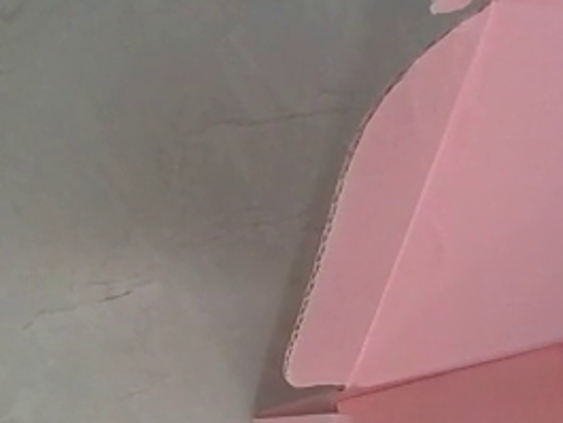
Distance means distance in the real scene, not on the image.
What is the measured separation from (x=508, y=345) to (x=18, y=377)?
0.143m

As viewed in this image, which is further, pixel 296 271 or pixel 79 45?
pixel 296 271

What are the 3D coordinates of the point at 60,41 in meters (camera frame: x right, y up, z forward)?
(-0.061, 0.046, 0.234)

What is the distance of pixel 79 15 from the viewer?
239 mm

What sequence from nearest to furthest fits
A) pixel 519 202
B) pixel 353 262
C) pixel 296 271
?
pixel 353 262, pixel 519 202, pixel 296 271

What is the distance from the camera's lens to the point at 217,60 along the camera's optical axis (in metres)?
0.262

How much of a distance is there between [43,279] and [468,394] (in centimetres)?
15.5

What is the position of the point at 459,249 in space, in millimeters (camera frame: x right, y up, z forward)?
(43, -10, 208)

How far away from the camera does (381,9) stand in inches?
12.05

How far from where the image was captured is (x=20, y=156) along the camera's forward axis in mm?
220

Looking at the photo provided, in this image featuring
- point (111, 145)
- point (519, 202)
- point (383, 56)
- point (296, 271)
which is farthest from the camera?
point (383, 56)

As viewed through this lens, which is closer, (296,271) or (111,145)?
(111,145)

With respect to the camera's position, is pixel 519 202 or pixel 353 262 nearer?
pixel 353 262

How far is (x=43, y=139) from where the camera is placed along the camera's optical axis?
225 millimetres

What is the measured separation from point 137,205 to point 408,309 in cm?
8.2

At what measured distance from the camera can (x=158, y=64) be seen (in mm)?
250

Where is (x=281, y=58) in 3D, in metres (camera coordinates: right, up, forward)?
(0.000, 0.048, 0.276)

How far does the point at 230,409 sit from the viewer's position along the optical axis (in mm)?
239

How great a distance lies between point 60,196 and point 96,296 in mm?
28

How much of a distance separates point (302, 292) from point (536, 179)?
8.3 cm

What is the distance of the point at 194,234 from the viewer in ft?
0.803

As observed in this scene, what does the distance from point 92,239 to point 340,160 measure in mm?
93

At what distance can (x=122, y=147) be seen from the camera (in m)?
0.238
